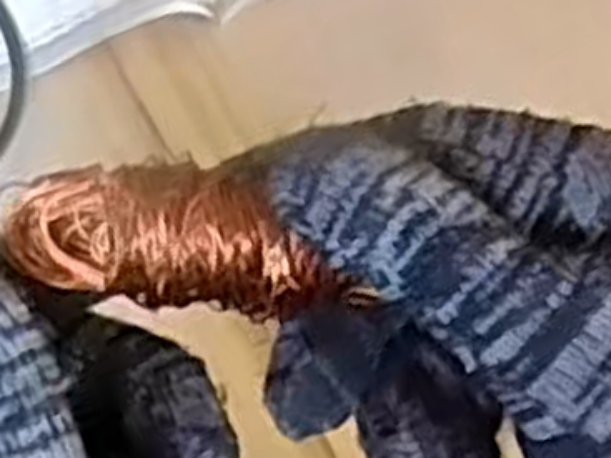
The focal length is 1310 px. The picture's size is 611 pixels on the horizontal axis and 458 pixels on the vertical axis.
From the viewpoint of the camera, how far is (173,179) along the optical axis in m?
0.247

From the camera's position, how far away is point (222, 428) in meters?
0.262

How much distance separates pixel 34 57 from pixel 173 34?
0.196 feet

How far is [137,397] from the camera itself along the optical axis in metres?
0.264

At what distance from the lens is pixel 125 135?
52.8cm

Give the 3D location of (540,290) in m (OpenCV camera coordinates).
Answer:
(0.042, 0.011, 0.234)

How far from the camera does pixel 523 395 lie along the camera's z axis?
0.237 m

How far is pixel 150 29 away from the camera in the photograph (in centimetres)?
55.6

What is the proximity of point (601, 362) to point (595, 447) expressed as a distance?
0.050 ft

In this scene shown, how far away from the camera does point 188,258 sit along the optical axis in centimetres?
24.5

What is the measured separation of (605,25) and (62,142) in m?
0.236

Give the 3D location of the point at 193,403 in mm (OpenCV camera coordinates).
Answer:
(-22, 35, 264)

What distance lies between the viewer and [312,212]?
0.777 ft

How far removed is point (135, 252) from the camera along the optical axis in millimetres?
245

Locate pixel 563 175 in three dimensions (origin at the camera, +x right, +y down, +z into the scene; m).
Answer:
(0.049, -0.010, 0.246)
